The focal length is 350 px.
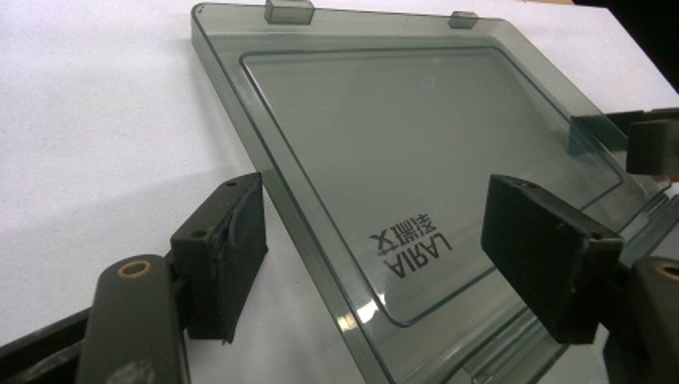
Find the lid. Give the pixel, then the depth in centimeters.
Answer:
(417, 135), 15.4 centimeters

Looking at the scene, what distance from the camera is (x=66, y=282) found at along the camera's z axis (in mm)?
81

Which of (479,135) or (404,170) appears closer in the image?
(404,170)

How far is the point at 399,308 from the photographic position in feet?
0.333

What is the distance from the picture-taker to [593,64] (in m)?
0.304

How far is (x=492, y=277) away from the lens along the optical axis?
12.6 centimetres

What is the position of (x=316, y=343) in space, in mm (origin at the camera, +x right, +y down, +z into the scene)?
(-7, 43, 99)

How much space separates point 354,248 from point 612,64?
0.363 m

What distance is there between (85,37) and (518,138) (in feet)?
0.656

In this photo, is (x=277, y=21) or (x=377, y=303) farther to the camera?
(x=277, y=21)

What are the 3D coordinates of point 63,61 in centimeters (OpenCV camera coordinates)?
(-8.2, -3.9, 10.3)

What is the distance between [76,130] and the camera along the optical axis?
0.096 meters

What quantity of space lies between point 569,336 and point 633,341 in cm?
1.5

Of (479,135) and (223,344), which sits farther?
(479,135)

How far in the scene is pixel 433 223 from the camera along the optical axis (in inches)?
5.08

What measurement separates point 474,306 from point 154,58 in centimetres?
13.5

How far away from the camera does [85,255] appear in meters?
0.085

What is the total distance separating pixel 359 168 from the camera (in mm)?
124
